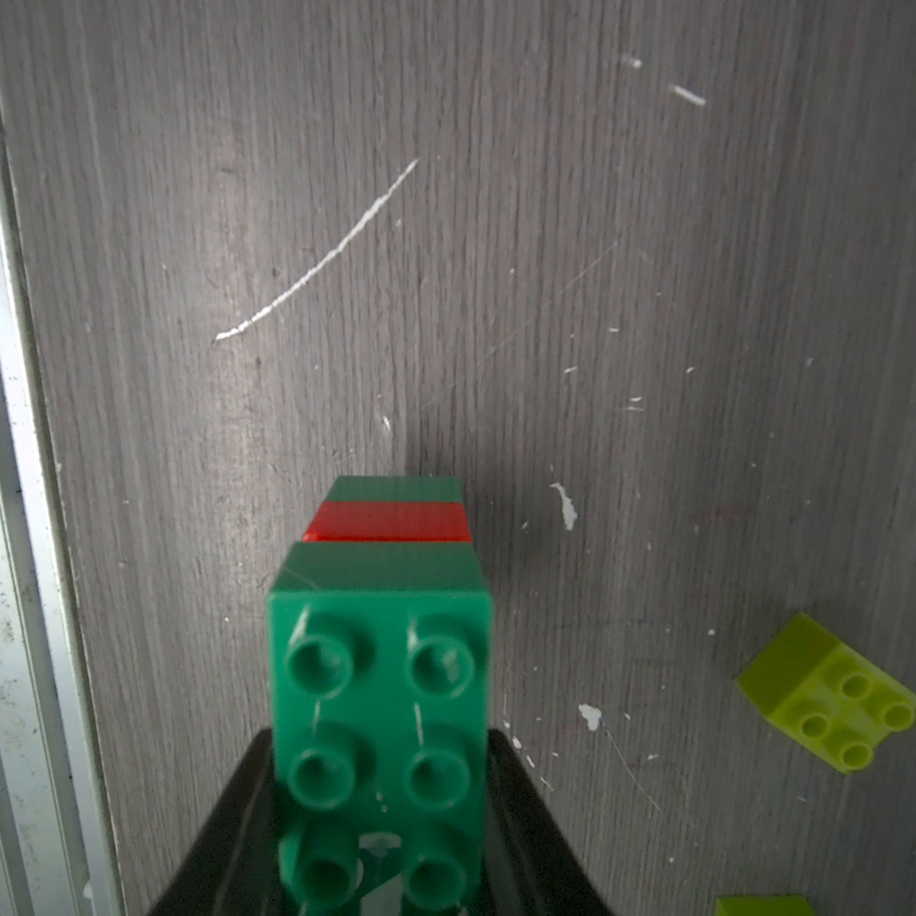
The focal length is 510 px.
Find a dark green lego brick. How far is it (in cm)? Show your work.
Pixel: (816, 688)
Edges: (796, 740), (859, 654)
Size in pixels = sqrt((859 - 796)^2 + (740 - 654)^2) = 107 px
Actual size: about 3.0 cm
Distance = focal length * actual size / size in pixels = 510 * 3.0 / 107 = 14.3 cm
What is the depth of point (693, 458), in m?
0.161
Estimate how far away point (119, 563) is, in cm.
18.8
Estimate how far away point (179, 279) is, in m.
0.164
